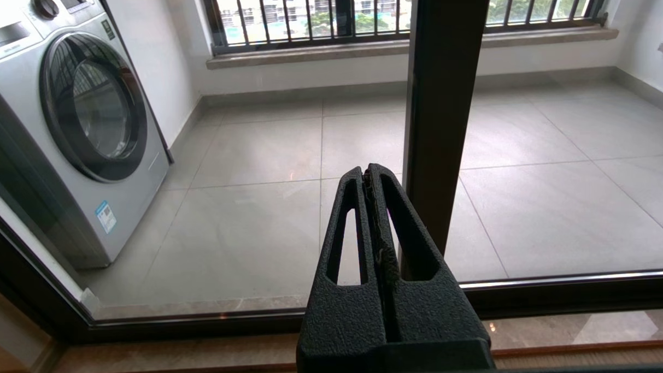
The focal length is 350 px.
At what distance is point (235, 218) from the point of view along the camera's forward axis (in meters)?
1.364

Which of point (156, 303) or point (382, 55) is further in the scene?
point (382, 55)

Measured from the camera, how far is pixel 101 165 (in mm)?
1116

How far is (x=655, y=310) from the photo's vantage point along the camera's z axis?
976 mm

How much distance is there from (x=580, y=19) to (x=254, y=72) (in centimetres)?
189.3

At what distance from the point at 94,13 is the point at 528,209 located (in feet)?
5.434

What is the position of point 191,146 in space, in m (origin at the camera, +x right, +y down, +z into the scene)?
(-0.701, -0.199, 1.751)

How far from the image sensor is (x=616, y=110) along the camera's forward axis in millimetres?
1720

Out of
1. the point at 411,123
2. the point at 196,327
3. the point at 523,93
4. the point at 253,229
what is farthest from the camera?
the point at 523,93

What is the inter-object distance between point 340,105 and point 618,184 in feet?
4.345

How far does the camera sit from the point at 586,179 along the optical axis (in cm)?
137.5

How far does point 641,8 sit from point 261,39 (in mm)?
2070

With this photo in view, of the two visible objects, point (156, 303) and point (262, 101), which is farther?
point (262, 101)

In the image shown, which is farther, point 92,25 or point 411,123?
point 92,25

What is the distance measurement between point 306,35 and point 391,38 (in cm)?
49.8

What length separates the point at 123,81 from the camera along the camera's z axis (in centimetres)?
125.8

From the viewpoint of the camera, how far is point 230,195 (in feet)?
4.808

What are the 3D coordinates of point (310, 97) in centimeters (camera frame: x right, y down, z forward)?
(-12.1, -51.4, 202.3)

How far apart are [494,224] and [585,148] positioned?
683 millimetres

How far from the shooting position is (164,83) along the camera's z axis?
1633 mm

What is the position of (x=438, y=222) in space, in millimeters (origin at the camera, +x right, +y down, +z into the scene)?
(218, 73, 710)

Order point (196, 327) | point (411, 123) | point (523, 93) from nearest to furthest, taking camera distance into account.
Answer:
point (411, 123)
point (196, 327)
point (523, 93)

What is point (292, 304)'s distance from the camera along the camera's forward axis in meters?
1.065
